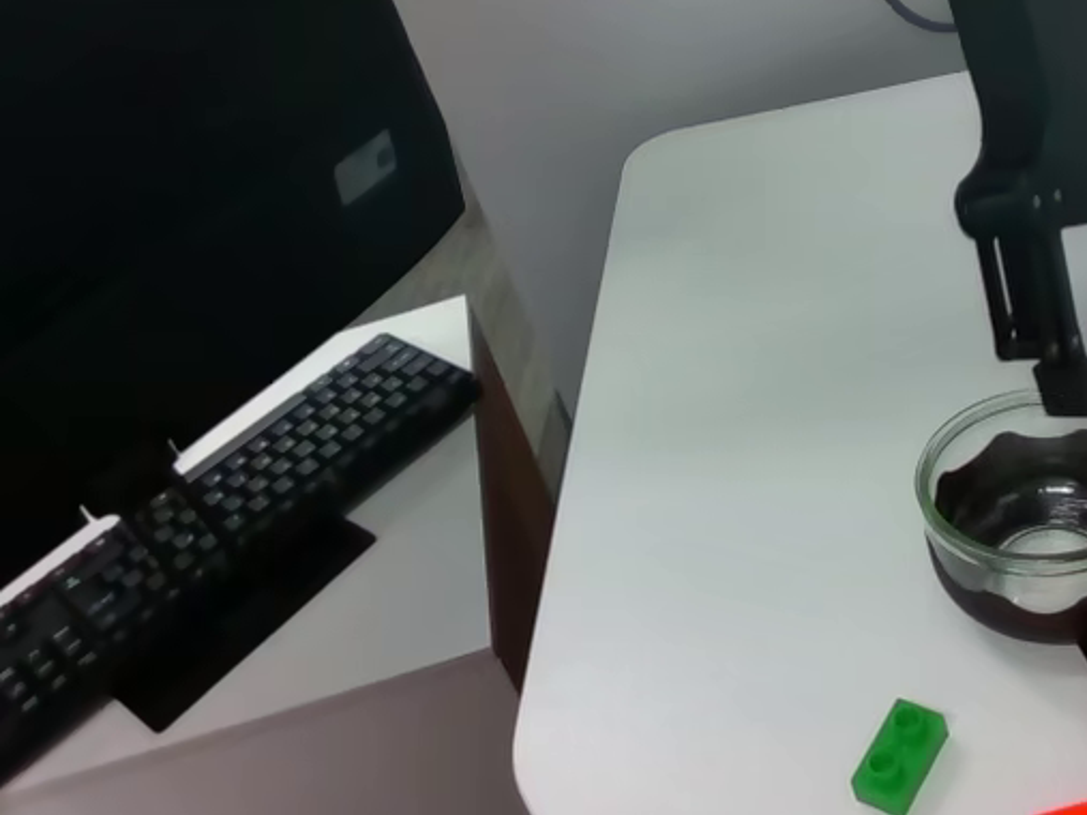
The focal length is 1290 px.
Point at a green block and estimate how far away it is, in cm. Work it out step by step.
Position in the image: (901, 753)
Opposite edges: (873, 807), (925, 709)
Size in pixels = sqrt((925 - 873)^2 + (807 - 709)^2) = 111 px
Physical size ≈ 3.2 cm
Depth = focal length * physical size / size in pixels = 1290 * 3.2 / 111 = 37.2 cm
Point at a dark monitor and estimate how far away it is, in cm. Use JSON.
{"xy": [172, 155], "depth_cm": 72.6}
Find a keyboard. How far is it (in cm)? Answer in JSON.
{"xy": [239, 498], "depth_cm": 83.6}
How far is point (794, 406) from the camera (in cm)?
51.7
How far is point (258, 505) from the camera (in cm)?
82.6
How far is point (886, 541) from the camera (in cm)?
45.0
